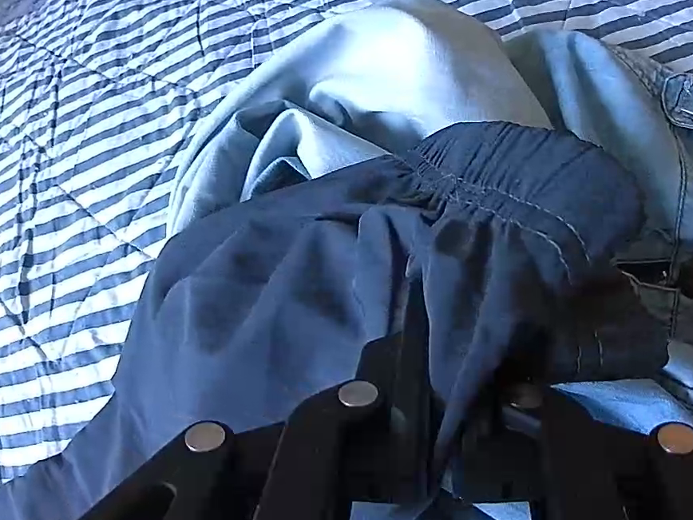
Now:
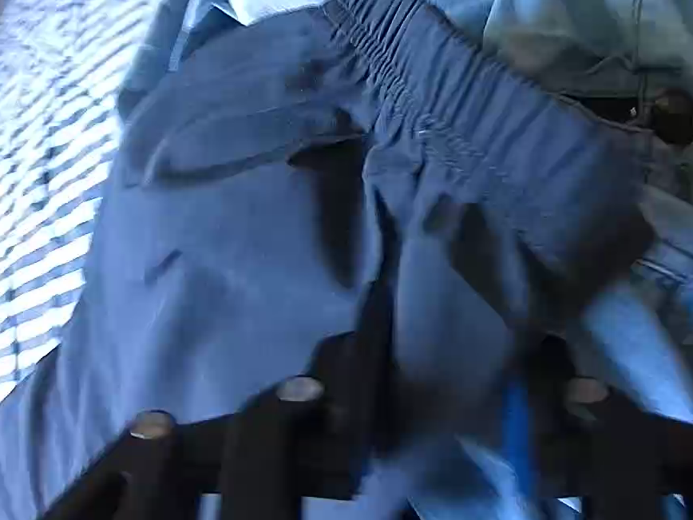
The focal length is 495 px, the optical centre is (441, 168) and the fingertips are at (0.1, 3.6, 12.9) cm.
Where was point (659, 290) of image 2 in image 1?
out of view
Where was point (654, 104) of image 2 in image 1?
[682, 267]
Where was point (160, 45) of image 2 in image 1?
[220, 196]
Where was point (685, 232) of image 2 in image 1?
out of view
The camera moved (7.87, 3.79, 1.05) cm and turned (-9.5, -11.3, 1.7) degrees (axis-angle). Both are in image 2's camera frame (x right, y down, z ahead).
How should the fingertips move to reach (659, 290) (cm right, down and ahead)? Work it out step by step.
Same point in image 1: out of view, so can't triangulate
Depth by eye ≈ 13.4 cm
Right of the camera ≈ 6.5 cm
Down from the camera ≈ 3.6 cm
Offset = (right, down, depth) − fingertips = (6.5, 3.6, 13.4) − (0.1, 3.6, 12.9) = (6.4, 0.0, 0.5) cm
If I closed now, would that point be between the fingertips? no
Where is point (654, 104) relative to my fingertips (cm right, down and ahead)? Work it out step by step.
Same point in image 1: (682, 267)
Lens distortion: too large to triangulate
Depth by eye ≈ 19.8 cm
Right of the camera ≈ 9.2 cm
Down from the camera ≈ -2.8 cm
Offset = (right, down, depth) − fingertips = (9.2, -2.8, 19.8) − (0.1, 3.6, 12.9) = (9.1, -6.4, 6.9) cm
If I closed now, would that point be between the fingertips? no
